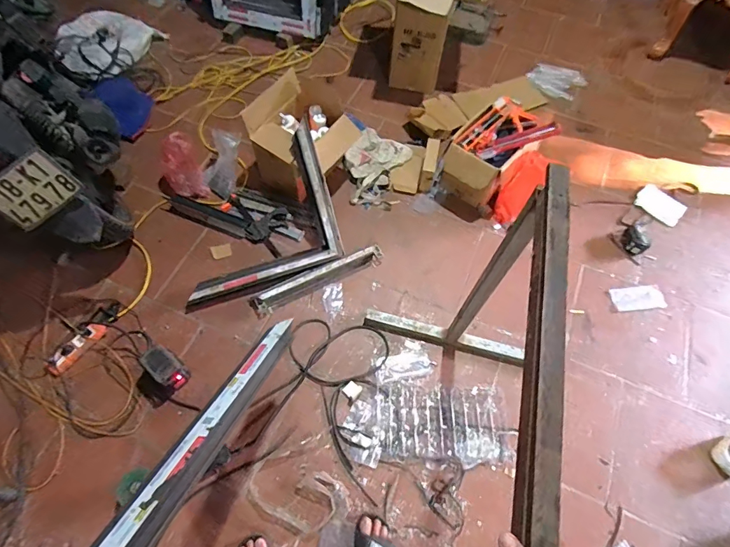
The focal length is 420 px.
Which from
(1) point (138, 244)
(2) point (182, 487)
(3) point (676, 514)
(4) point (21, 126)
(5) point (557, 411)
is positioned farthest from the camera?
(1) point (138, 244)

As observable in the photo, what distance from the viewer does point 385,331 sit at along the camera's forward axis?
1.49m

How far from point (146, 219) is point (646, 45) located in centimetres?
261.6

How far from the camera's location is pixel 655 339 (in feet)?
4.91

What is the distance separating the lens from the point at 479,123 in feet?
5.47

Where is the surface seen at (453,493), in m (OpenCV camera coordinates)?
(0.261, 0.650, 1.242)

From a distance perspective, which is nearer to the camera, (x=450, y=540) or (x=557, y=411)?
(x=557, y=411)

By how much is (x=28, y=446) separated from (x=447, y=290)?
140.0cm

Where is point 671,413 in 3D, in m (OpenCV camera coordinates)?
(0.985, 0.450, 1.354)

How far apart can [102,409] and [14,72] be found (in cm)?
106.8

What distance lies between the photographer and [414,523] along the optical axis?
1.21m

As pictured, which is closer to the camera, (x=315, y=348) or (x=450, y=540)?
(x=450, y=540)

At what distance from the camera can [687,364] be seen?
147.6 centimetres

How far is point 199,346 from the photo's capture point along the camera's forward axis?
56.32 inches

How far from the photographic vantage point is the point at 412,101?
2100 millimetres

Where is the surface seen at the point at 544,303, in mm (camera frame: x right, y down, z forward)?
(265, 45, 624)

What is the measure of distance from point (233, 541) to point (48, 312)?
102.0 cm

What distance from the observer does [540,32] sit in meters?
2.25

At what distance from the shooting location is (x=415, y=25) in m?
1.82

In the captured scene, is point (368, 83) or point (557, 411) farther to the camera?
point (368, 83)

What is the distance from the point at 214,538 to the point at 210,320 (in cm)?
65.1

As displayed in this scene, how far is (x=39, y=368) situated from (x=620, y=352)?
6.277ft

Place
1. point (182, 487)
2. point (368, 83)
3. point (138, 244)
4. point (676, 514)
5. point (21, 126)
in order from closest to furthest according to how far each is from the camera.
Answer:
point (182, 487), point (21, 126), point (676, 514), point (138, 244), point (368, 83)
